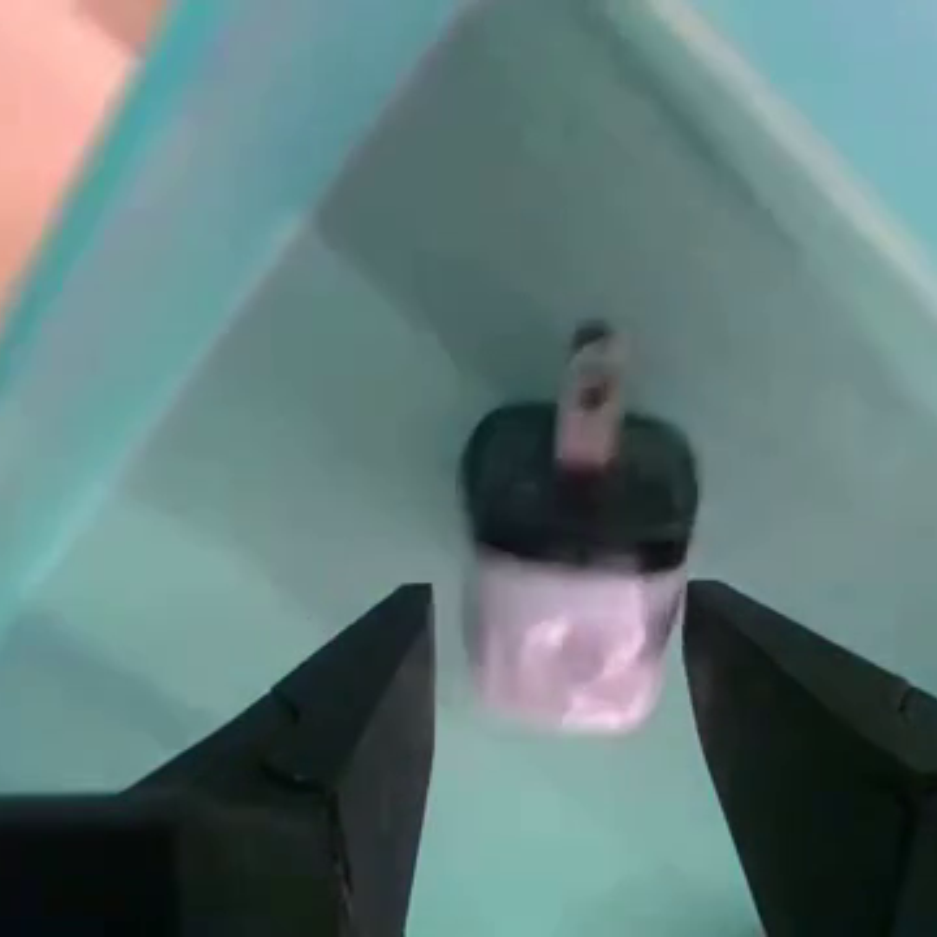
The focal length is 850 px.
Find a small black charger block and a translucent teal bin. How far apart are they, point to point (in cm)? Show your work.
Small black charger block: pixel (579, 469), depth ~ 11.4 cm
Translucent teal bin: pixel (886, 209), depth ~ 10.7 cm
Gap across the image ~ 5.0 cm
Depth gap = 11.4 - 10.7 = 0.7 cm
Total distance = sqrt(gap across the image**2 + depth gap**2) = sqrt(5.0**2 + 0.7**2) = 5.0 cm
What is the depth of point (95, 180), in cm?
11.1
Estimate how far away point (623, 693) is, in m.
0.11
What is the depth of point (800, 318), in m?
0.11
